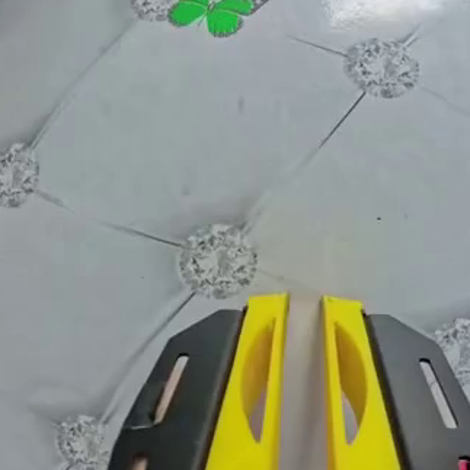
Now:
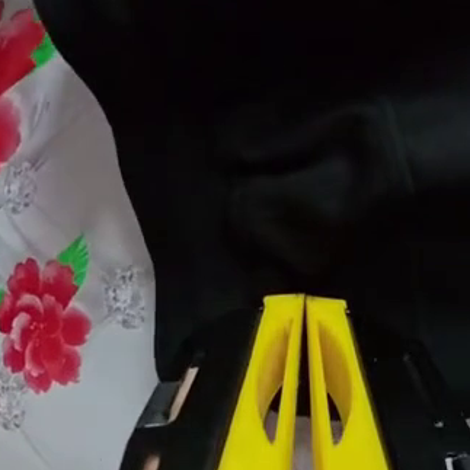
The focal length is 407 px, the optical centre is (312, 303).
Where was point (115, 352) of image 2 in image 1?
out of view
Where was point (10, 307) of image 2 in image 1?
out of view
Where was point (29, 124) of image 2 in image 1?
out of view
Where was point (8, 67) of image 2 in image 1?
out of view
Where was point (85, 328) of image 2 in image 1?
out of view
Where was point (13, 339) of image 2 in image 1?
out of view
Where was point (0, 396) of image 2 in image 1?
out of view
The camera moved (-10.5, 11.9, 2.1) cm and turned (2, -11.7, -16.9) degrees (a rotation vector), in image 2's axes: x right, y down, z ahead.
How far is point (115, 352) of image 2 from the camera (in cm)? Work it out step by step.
Same point in image 1: out of view, so can't triangulate
Depth by eye ≈ 21.1 cm
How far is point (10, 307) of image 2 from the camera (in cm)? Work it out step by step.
Same point in image 1: out of view, so can't triangulate
Depth by eye ≈ 22.7 cm
